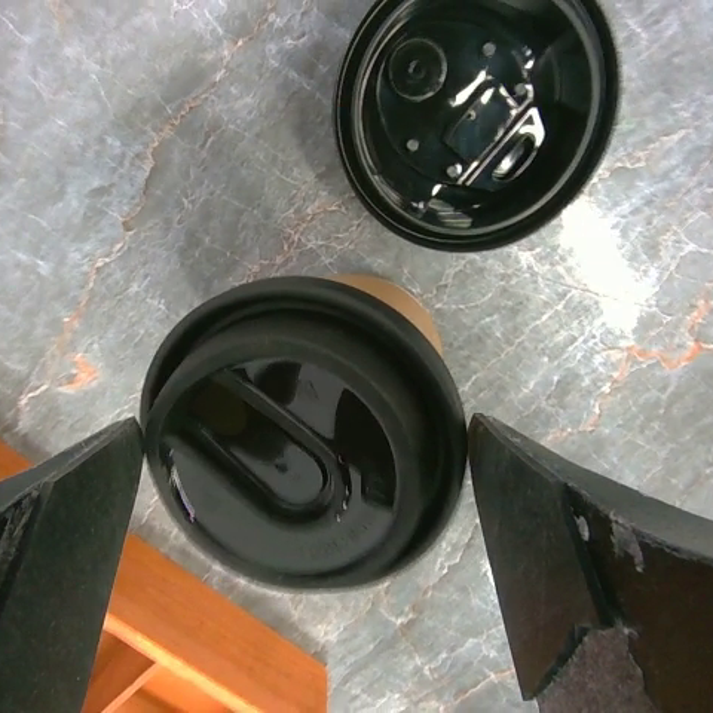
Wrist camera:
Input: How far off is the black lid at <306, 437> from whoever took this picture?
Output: 13.9 centimeters
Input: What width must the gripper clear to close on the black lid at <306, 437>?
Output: 7.9 centimeters
